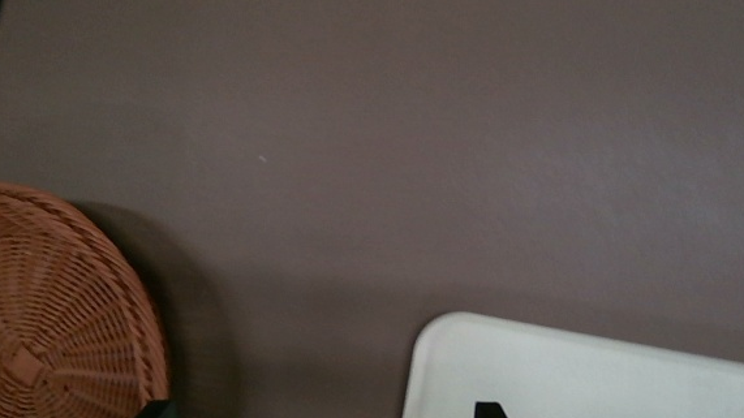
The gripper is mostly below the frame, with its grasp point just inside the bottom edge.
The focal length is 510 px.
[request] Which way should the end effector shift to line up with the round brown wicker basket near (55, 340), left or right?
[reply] left
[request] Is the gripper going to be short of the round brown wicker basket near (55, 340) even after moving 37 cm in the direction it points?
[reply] no
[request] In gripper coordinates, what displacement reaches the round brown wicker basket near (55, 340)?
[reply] left by 23.3 cm; down by 6.1 cm; forward by 22.8 cm
